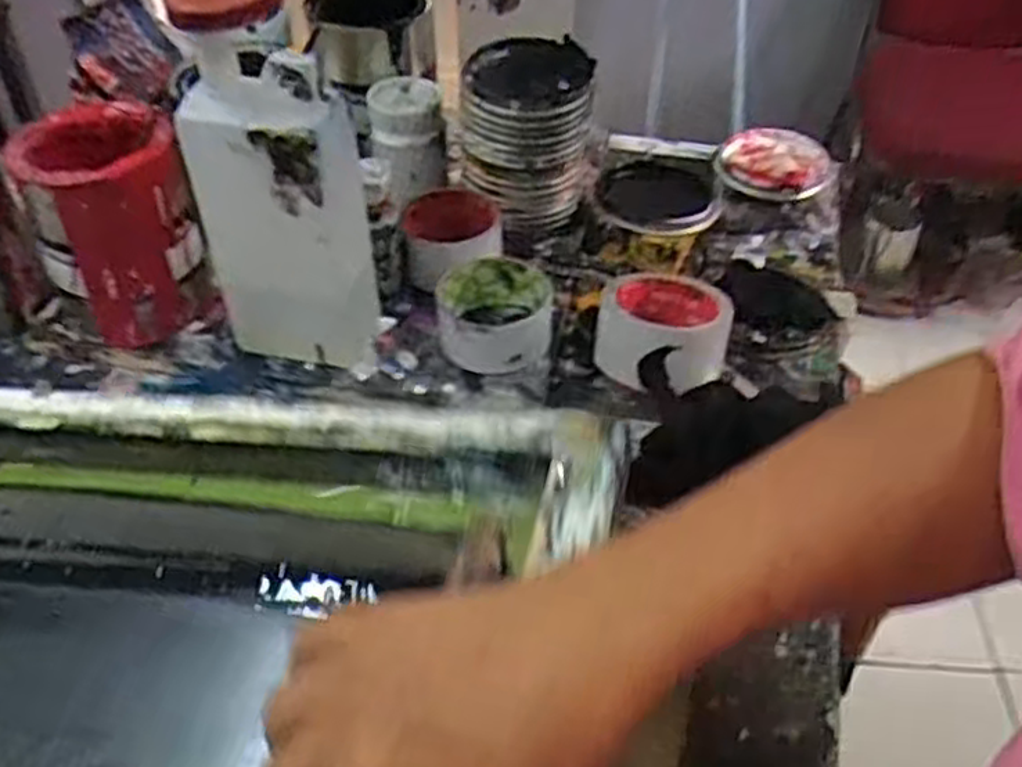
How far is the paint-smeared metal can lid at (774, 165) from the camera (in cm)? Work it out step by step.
Endpoints: (714, 157), (834, 172)
True size ≈ 11.2 cm
Size in the image = √((834 − 714)² + (172 − 157)²) = 121 px
Focal length ≈ 950 px
Distance = focal length × true size ÷ size in the image = 950 × 11.2 ÷ 121 = 87.9 cm
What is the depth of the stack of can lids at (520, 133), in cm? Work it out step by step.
Endpoints: (527, 36), (527, 232)
True size ≈ 16.0 cm
Size in the image = 232 − 36 = 196 px
Distance = focal length × true size ÷ size in the image = 950 × 16.0 ÷ 196 = 77.6 cm
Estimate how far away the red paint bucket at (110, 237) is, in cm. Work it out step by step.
Endpoints: (58, 109), (183, 326)
True size ≈ 18.2 cm
Size in the image = √((183 − 58)² + (326 − 109)²) = 250 px
Distance = focal length × true size ÷ size in the image = 950 × 18.2 ÷ 250 = 69.2 cm
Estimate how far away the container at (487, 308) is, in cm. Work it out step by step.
Endpoints: (435, 312), (553, 312)
True size ≈ 8.8 cm
Size in the image = 553 − 435 = 118 px
Distance = focal length × true size ÷ size in the image = 950 × 8.8 ÷ 118 = 70.8 cm
